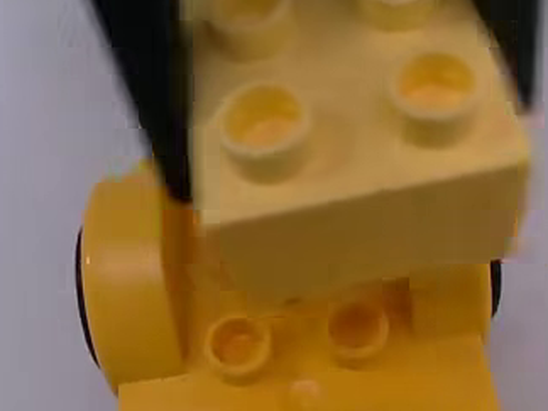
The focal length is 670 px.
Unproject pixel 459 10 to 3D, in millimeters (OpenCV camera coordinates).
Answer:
(21, -22, 75)

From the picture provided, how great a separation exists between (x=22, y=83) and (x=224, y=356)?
0.331ft

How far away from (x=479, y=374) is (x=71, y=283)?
0.261 ft

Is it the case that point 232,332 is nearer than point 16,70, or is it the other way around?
point 232,332

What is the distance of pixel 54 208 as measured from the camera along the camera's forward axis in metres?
0.140

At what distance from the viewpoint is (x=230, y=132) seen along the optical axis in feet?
0.228

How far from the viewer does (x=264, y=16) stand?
77mm

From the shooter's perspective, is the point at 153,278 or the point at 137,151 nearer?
the point at 153,278

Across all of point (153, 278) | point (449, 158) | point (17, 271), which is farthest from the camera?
point (17, 271)

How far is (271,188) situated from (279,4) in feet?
0.079

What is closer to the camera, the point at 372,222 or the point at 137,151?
the point at 372,222

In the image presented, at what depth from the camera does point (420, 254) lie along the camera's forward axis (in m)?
0.072

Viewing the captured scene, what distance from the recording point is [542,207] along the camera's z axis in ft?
0.414

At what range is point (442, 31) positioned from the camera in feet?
0.244

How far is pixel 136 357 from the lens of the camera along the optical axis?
0.089 meters

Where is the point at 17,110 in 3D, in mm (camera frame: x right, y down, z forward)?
(-58, -21, 157)

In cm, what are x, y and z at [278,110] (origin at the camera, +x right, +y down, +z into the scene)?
(0.1, -1.0, 7.1)

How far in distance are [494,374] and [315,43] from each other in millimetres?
65

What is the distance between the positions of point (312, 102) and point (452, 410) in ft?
0.143

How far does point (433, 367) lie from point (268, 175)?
0.039 metres

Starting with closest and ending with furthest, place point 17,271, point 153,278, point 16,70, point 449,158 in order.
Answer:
point 449,158
point 153,278
point 17,271
point 16,70

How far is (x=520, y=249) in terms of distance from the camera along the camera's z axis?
0.122 m

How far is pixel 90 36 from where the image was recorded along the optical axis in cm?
16.9
